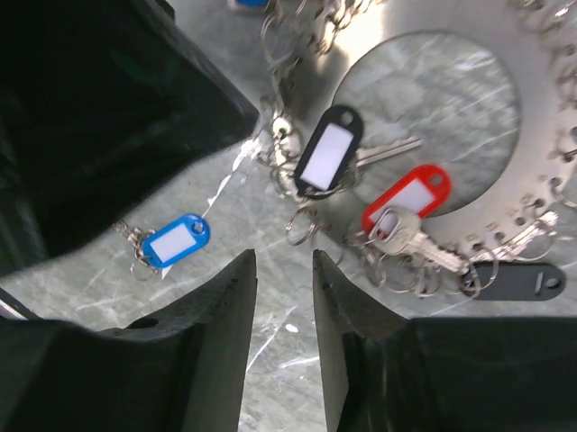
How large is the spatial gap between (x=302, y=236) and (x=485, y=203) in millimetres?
95

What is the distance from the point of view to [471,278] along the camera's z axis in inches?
7.32

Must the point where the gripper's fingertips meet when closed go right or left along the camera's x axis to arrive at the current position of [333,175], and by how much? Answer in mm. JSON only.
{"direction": "right", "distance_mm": 24}

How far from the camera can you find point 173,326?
7.3 centimetres

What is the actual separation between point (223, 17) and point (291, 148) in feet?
0.233

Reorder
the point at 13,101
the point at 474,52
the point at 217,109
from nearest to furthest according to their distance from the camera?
the point at 13,101
the point at 217,109
the point at 474,52

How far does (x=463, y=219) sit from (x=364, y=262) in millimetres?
55

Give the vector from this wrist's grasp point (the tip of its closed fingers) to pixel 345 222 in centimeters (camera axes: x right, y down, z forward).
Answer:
(3.2, -1.4, 4.1)

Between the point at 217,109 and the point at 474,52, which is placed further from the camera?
the point at 474,52

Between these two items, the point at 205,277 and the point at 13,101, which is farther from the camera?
the point at 205,277

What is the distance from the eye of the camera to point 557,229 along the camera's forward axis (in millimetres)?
169

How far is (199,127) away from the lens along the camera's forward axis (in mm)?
102

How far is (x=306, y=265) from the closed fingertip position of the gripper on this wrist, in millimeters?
57

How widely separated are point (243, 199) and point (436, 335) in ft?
0.566

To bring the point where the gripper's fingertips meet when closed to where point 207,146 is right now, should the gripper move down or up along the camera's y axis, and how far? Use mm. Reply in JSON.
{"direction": "up", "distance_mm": 40}

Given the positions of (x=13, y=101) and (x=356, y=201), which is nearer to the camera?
(x=13, y=101)

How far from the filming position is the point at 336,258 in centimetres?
19.9

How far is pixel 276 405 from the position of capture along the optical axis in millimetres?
243

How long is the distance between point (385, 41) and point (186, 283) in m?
0.179

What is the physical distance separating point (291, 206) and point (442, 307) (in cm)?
10.0

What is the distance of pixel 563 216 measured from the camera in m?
0.167

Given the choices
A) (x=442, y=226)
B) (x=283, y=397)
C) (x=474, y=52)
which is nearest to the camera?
(x=474, y=52)

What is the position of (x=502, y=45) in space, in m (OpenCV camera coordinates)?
(0.089, -0.073, 0.151)

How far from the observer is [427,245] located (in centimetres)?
18.5

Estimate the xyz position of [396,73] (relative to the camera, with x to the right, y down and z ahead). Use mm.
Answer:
(47, -65, 163)

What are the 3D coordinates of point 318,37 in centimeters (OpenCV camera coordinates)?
(1.1, -8.3, 16.5)

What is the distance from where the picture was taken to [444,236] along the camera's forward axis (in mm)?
182
